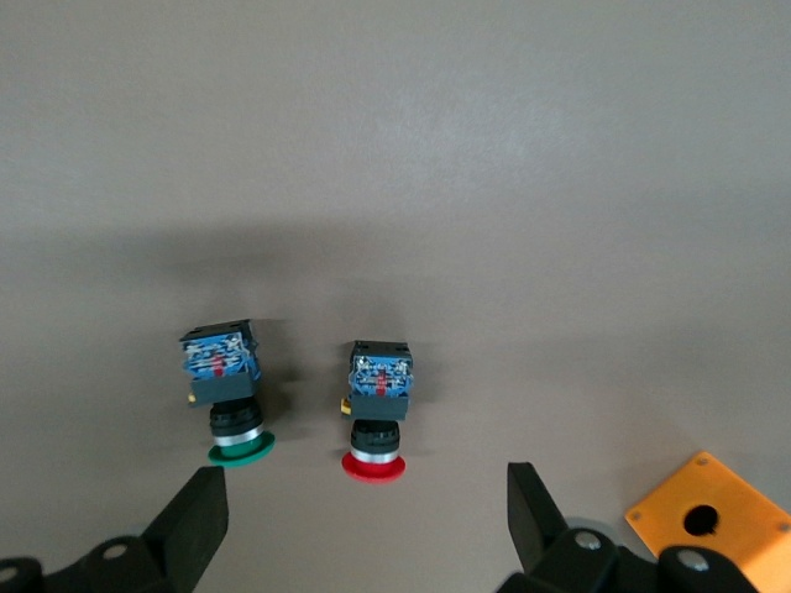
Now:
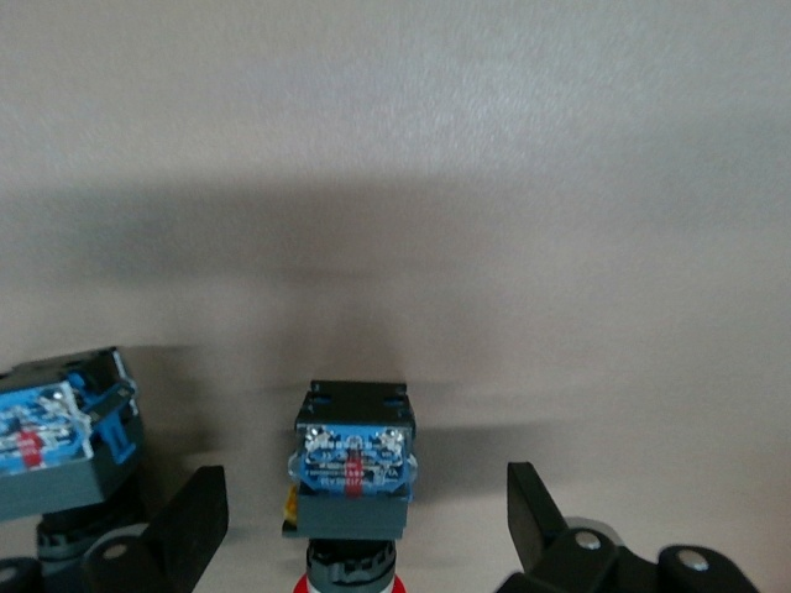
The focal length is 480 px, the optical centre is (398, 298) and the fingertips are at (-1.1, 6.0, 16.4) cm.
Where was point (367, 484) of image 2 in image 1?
[388, 389]
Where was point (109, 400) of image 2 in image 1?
[250, 346]
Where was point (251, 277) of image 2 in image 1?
[323, 280]
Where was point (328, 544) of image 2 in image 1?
[365, 422]
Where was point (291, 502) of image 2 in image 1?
[345, 401]
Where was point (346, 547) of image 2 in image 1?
[375, 425]
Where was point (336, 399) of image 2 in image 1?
[371, 348]
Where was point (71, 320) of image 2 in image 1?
[227, 303]
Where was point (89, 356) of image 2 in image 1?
[239, 322]
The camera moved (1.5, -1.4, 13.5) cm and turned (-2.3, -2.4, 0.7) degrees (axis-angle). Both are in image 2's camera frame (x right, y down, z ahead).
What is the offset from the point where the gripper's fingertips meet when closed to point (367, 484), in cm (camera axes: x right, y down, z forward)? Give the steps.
In image 1: (388, 389)
Lens distortion: small
Corrected for the turn = (388, 389) rotated by (2.3, 2.4, -0.7) degrees = (409, 369)
Disparity in y = 369 - 484 = -115 px
Pixels from centre = 369 - 298 = 71 px
Depth = (focal length × move down - pixels from centre × move ahead) / disparity = (480 × (-1.4) - 71 × 13.5) / (-115) = (-672 - 958.5) / (-115) = -1630.5 / (-115) = 14.2 cm
Right of the camera = (x - centre x) × depth / focal length = (367 - 398) × 14.2 / 480 = -0.9 cm
Down from the camera = (y - centre y) × depth / focal length = (484 - 298) × 14.2 / 480 = 5.5 cm
Offset = (right, down, depth) - fingertips = (-0.9, 5.5, 14.2) - (-1.1, 6.0, 16.4) = (0.2, -0.5, -2.2) cm
Would closing now pinch that exact spot? yes
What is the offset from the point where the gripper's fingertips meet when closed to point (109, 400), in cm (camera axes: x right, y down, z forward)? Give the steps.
In image 1: (250, 346)
Lens distortion: small
Corrected for the turn = (250, 346) rotated by (2.3, 2.4, -0.7) degrees = (273, 328)
Disparity in x = 273 - 109 = 164 px
Pixels from centre = 273 - 398 = -125 px
Depth = (focal length × move right - pixels from centre × move ahead) / disparity = (480 × 1.5 - (-125) × 13.5) / 164 = (720 - (-1687.5)) / 164 = 2407.5 / 164 = 14.7 cm
Right of the camera ≈ -9.0 cm
Down from the camera ≈ 3.2 cm
Offset = (right, down, depth) - fingertips = (-9.0, 3.2, 14.7) - (-1.1, 6.0, 16.4) = (-7.9, -2.8, -1.7) cm
Would closing now pinch that exact spot? no
